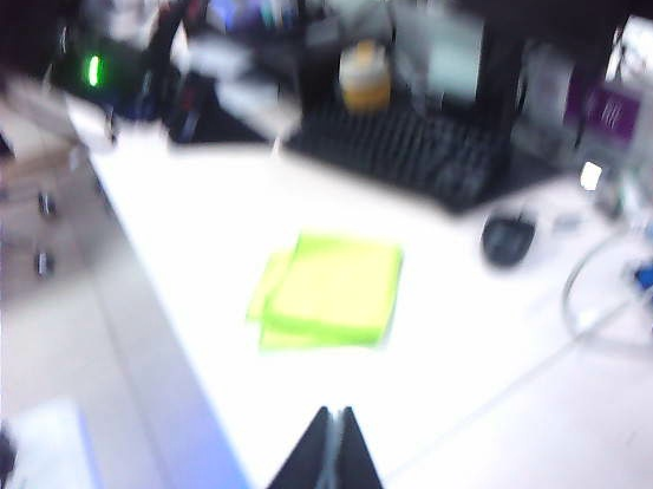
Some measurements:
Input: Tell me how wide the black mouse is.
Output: 0.06 metres
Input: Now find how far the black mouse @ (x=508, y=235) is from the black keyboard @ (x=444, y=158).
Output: 0.17 metres
